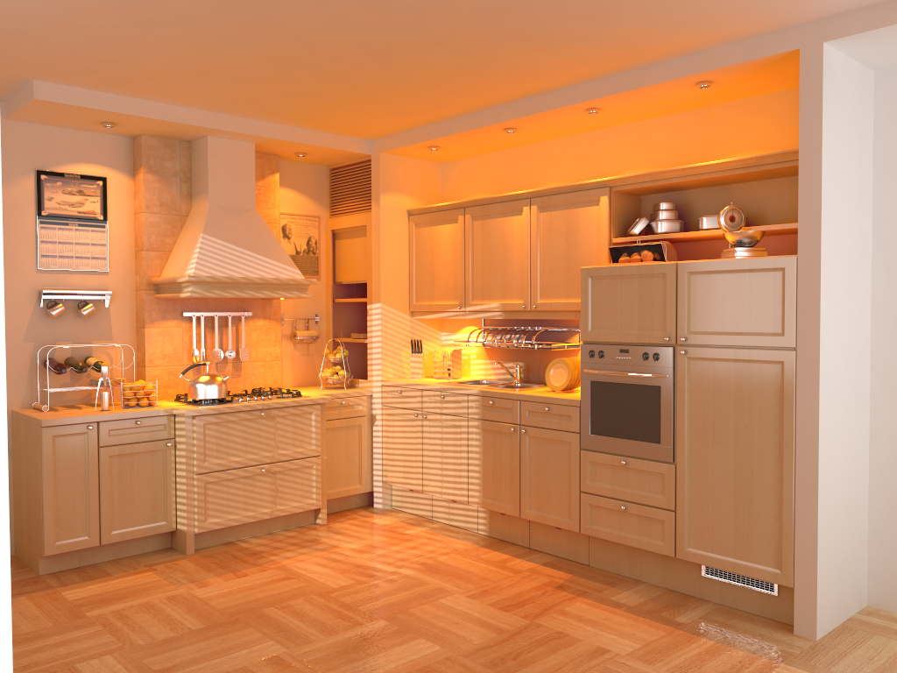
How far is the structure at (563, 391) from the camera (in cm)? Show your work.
Edges: (551, 391), (580, 387)
Physical span ~ 18.4 cm
Span in pixels = sqrt((580 - 551)**2 + (391 - 387)**2) = 29 px
Focal length ~ 780 px
Depth = focal length * physical span / span in pixels = 780 * 18.4 / 29 = 494.9 cm
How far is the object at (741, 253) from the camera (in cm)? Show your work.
Edges: (721, 253), (767, 251)
Physical span ~ 22.4 cm
Span in pixels = sqrt((767 - 721)**2 + (253 - 251)**2) = 46 px
Depth = focal length * physical span / span in pixels = 780 * 22.4 / 46 = 379.8 cm
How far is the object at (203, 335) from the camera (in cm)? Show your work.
Edges: (203, 316), (203, 361)
Physical span ~ 30.6 cm
Span in pixels = 361 - 316 = 45 px
Depth = focal length * physical span / span in pixels = 780 * 30.6 / 45 = 530.4 cm
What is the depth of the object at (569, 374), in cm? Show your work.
Edges: (569, 358), (568, 389)
Physical span ~ 19.3 cm
Span in pixels = sqrt((569 - 568)**2 + (389 - 358)**2) = 31 px
Depth = focal length * physical span / span in pixels = 780 * 19.3 / 31 = 485.6 cm
